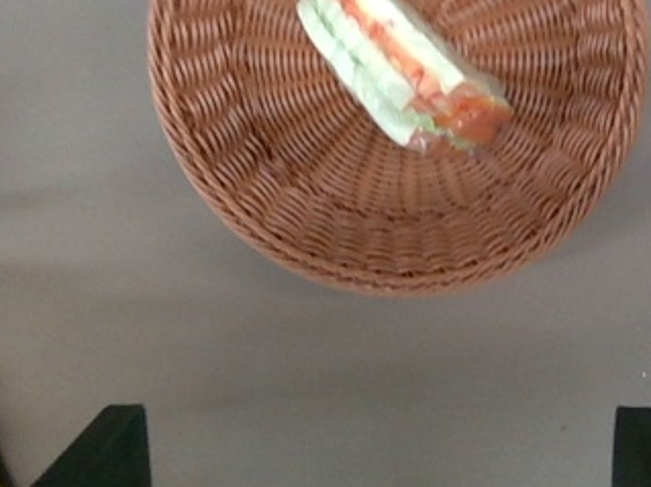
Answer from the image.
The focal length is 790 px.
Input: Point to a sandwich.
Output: (398, 51)
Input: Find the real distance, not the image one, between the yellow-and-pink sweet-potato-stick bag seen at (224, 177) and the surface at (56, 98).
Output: I don't see a yellow-and-pink sweet-potato-stick bag.
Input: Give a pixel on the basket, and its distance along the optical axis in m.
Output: (227, 168), 0.512 metres
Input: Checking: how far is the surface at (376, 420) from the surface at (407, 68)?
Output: 0.307 metres
